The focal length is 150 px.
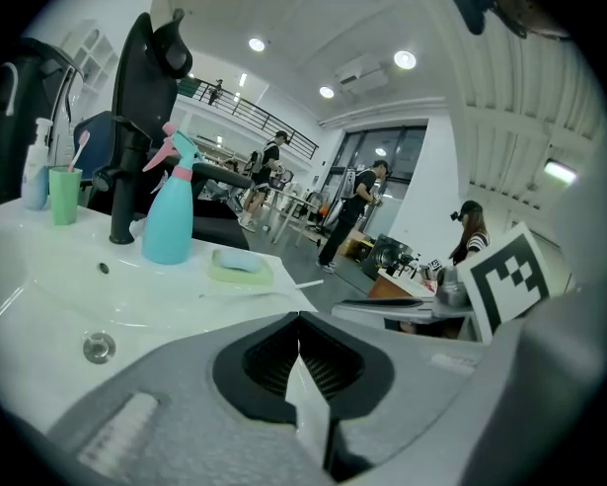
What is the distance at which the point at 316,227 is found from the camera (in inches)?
203.43

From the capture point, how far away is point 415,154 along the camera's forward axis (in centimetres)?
306.3

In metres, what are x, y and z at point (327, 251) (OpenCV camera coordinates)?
(0.328, 0.117, 2.049)

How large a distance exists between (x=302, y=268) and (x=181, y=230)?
1657mm

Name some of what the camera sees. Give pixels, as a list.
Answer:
- squeegee (308,283)

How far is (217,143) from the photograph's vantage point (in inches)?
156.31

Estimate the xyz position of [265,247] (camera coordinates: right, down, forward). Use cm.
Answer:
(-50.6, 5.9, 191.7)

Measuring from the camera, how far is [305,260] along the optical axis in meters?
2.104

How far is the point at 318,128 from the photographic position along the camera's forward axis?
17.287 feet

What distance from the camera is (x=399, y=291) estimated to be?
864 mm

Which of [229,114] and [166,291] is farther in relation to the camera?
[229,114]

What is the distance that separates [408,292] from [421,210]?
2864 millimetres

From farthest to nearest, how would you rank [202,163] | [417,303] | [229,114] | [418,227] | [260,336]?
[229,114] → [418,227] → [202,163] → [417,303] → [260,336]

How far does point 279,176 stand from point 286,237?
3.687 feet

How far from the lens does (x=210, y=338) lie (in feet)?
0.203

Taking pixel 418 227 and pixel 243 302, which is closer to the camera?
pixel 243 302

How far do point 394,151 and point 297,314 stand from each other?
16.748 feet

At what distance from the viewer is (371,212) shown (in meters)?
3.942
